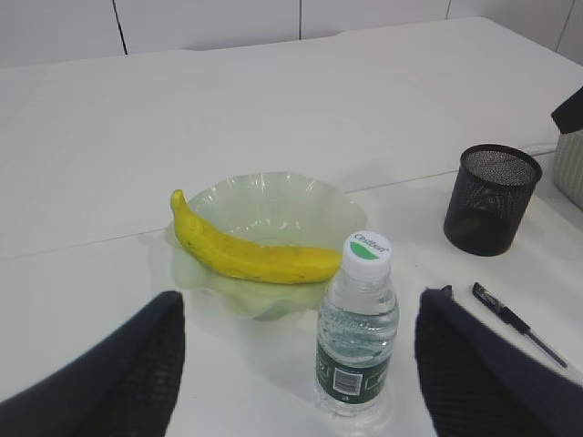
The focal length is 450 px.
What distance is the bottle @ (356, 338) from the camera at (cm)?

From the viewpoint of this photo, the bottle @ (356, 338) is 31.8 cm away.

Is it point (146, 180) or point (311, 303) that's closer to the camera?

Comparing point (146, 180) and point (311, 303), the smaller distance from the camera belongs to point (311, 303).

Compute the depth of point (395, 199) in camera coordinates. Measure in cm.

The camera sees point (395, 199) at a depth of 61.6 cm.

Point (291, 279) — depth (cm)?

The estimated depth of point (291, 279) from the camera is 47.7 cm.

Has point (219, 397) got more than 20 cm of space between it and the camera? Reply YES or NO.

YES

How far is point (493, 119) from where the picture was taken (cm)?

In this image, the depth of point (493, 119) is roughly 79.2 cm.

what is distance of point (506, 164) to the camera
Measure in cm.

Relative to the camera, point (506, 164) sits at a depth of 52.8 cm.

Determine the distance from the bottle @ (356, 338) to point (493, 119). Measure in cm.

Taking depth into account, the bottle @ (356, 338) and point (493, 119) are 61.5 cm apart.

